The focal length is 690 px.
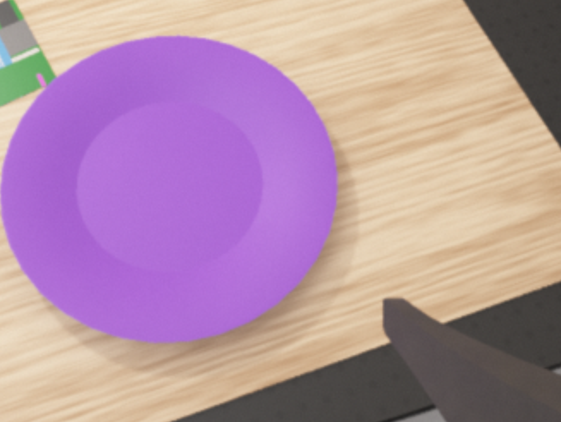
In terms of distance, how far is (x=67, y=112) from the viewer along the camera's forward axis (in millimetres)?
442

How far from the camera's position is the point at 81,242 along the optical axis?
41.5 centimetres

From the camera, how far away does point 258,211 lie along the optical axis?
435 mm

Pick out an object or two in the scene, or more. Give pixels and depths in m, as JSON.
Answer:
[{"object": "card", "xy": [0, 54], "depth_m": 0.468}, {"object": "plate", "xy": [168, 189], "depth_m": 0.436}]

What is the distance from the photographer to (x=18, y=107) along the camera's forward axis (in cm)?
45.4

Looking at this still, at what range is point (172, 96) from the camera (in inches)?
18.14

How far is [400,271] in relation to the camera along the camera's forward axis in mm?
433

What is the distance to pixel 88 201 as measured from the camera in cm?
42.8
